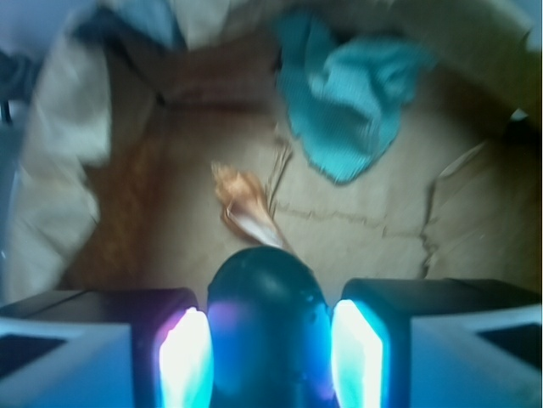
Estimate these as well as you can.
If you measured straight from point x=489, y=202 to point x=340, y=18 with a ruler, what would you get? 5.7 inches
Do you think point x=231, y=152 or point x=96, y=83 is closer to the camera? point x=96, y=83
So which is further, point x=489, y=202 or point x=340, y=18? point x=489, y=202
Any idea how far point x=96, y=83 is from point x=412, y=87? 6.6 inches
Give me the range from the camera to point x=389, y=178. 7.3 inches
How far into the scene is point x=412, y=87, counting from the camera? 6.4 inches
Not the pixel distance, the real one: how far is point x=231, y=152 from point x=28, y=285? 5.6 inches
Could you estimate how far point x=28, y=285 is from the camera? 3.2 inches
